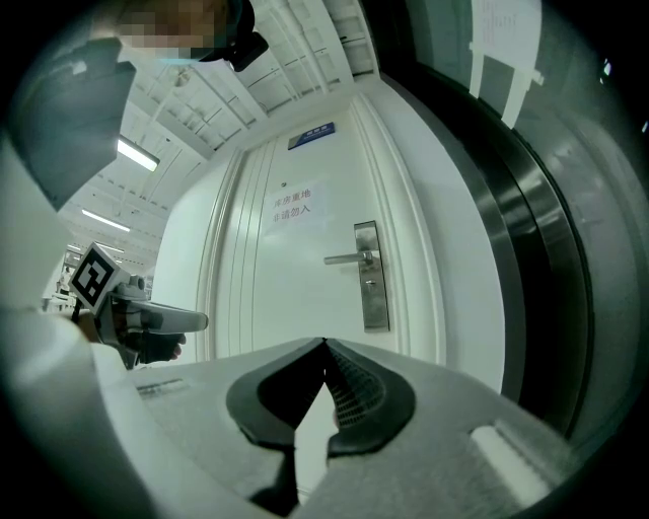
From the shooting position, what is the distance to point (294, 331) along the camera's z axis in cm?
47.9

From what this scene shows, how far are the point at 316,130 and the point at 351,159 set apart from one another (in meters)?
0.390

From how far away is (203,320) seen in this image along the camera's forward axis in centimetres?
17.2

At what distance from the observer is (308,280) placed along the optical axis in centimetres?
50.9

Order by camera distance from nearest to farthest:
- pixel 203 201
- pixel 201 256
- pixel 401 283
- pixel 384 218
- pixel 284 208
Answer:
pixel 401 283, pixel 384 218, pixel 284 208, pixel 201 256, pixel 203 201

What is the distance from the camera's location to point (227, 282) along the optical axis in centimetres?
66.8

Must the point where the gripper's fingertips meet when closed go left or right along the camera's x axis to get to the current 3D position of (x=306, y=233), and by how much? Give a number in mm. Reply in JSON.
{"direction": "left", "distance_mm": 64}

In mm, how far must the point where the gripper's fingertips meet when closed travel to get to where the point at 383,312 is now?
341

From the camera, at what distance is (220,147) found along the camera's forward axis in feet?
4.286

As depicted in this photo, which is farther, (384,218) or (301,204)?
(301,204)

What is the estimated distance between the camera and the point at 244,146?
98.6cm

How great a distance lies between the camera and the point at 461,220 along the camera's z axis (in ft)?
1.125

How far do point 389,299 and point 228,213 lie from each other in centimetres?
95.3

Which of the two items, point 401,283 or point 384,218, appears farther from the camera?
point 384,218

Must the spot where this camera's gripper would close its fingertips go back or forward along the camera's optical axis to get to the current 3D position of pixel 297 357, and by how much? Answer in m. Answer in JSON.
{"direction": "back", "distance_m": 0.027}

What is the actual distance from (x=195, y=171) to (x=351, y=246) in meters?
2.304

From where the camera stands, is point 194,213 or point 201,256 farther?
point 194,213

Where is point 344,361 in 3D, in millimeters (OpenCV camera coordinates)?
(11, 62, 81)

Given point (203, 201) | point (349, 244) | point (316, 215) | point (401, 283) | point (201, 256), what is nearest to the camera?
point (401, 283)

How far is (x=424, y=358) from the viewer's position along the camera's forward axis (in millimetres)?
287

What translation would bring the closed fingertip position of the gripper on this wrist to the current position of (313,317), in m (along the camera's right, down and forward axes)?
(-0.031, 0.138, 0.362)

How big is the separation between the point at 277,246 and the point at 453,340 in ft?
2.125

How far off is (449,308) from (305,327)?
41.8 cm

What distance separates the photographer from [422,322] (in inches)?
12.35

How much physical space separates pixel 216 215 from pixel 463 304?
118.4 cm

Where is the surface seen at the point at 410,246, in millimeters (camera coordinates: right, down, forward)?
(222, -30, 371)

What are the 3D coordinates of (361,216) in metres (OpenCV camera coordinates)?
(0.120, -0.141, 0.496)
